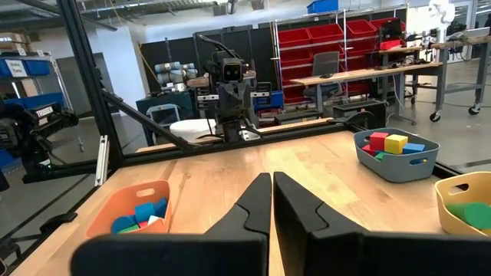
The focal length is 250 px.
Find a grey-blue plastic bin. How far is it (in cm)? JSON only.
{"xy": [394, 169], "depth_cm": 44.0}
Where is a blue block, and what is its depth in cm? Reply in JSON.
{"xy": [143, 210], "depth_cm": 41.7}
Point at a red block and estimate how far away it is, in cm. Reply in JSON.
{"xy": [377, 137], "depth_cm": 51.4}
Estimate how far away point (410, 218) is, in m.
0.359
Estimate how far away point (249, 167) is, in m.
0.616
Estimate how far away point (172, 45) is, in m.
3.594
